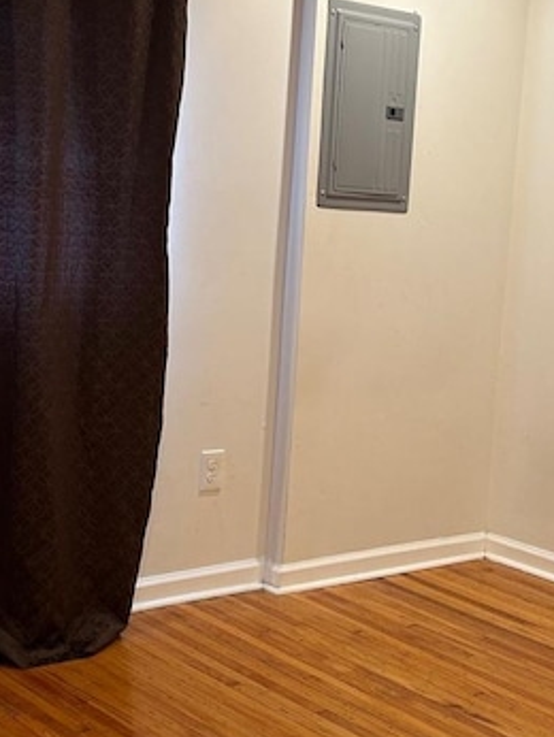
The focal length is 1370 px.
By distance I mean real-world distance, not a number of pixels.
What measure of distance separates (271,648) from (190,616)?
348mm

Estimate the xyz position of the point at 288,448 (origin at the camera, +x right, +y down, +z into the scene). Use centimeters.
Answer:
(4, 25, 435)

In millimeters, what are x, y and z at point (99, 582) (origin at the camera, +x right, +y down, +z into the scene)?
(-487, 594, 3879)

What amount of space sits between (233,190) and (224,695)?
4.93 ft

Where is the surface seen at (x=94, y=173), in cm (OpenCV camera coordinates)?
(-47, -51, 369)

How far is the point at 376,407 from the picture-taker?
14.9 ft

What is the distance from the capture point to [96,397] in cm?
379

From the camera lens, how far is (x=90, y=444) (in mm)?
3801

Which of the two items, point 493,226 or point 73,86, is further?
point 493,226

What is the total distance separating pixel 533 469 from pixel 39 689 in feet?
6.51

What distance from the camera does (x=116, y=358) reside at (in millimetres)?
3812

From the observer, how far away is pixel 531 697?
3622 millimetres

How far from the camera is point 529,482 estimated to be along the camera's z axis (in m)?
4.78

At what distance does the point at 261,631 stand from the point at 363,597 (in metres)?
0.50

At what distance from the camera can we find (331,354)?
4397 mm

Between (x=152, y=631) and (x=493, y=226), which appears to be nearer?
(x=152, y=631)

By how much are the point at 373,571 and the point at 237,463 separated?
2.21 feet

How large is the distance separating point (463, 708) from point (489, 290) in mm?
1739

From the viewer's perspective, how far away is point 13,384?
362cm

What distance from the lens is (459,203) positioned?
15.2 feet
